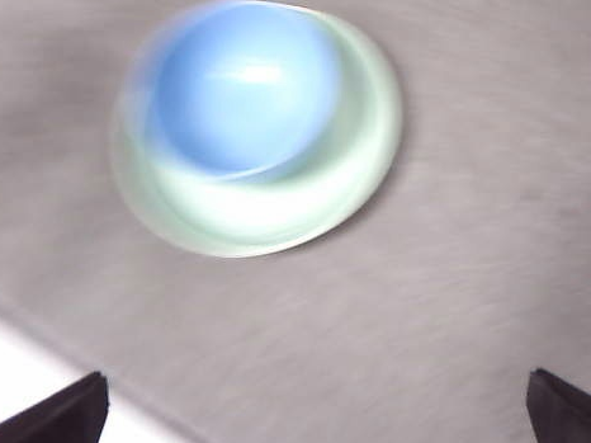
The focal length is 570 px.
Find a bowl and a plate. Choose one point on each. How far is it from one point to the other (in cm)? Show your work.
Bowl: pixel (241, 83), depth ≈ 42.8 cm
Plate: pixel (283, 203), depth ≈ 40.8 cm
Gap across the image ≈ 9.7 cm
Depth gap = 42.8 - 40.8 = 2.0 cm
Distance = sqrt(gap across the image^2 + depth gap^2) = sqrt(9.7^2 + 2.0^2) = 9.9 cm
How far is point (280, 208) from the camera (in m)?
0.41
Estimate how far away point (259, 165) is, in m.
0.41
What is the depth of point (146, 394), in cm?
39.7
